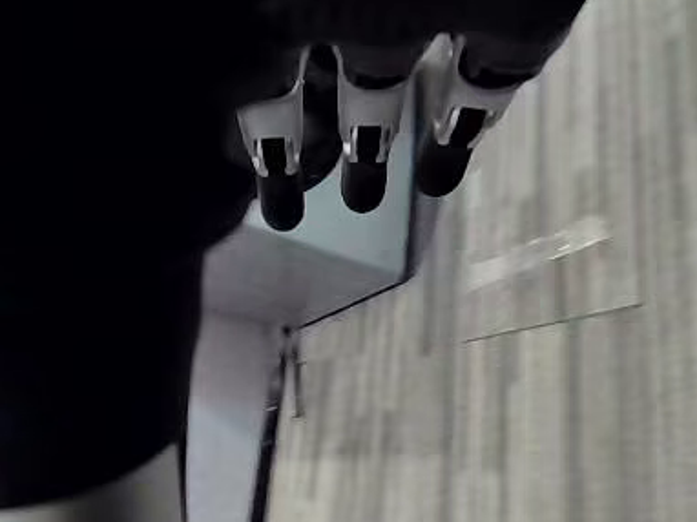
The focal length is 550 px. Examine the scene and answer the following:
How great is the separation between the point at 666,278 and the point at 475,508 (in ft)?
1.42

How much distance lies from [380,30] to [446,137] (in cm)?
8.9

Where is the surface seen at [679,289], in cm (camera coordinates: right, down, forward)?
(39.6, 3.8, 71.8)

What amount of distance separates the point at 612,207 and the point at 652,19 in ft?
0.90

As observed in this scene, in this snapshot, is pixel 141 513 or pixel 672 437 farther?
pixel 672 437

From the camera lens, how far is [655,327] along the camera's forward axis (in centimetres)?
72.7

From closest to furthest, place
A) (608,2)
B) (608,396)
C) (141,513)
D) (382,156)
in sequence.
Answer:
(141,513), (382,156), (608,396), (608,2)

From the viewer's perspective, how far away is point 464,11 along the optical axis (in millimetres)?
79

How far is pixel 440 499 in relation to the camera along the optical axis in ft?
3.06

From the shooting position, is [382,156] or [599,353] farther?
[599,353]

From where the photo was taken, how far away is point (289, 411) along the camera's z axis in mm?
1502

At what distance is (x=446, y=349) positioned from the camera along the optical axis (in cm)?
103.5

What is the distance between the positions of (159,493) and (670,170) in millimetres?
821

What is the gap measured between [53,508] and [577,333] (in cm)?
81.8

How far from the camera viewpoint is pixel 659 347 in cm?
71.4

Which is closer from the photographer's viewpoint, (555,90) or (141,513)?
(141,513)

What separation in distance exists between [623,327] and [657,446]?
0.16 metres

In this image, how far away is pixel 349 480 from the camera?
117.0 cm

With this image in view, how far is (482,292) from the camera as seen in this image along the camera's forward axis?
1.00 metres

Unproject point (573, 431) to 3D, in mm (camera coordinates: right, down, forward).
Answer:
(305, 234, 771)

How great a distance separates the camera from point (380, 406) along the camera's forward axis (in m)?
1.15

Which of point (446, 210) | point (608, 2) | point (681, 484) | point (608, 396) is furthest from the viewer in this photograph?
point (446, 210)

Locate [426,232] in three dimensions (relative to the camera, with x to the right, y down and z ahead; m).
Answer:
(0.158, -0.056, 1.202)
